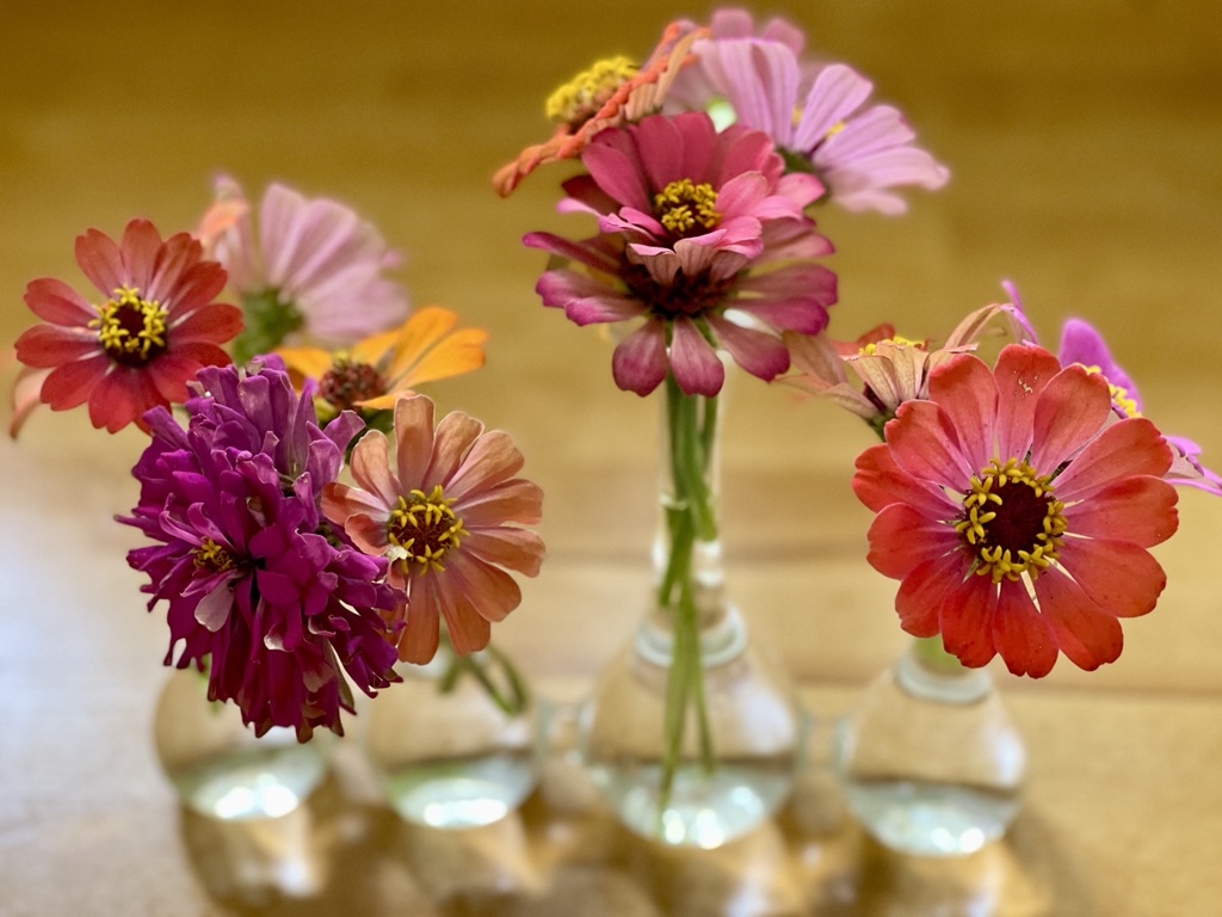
Not the length, the width: how wide is the clear glass vase @ column 692, row 675? 4.3 centimetres
How long is the purple zinnia @ column 259, row 555? 6.5 centimetres
What would a ruler say the clear glass vase @ column 692, row 675 is, lengthwise? 10.8 centimetres
Out of the clear glass vase @ column 692, row 675 and the purple zinnia @ column 259, row 555, which one is the farther away? The clear glass vase
Check the length of the connected glass vase set. 20.0 centimetres
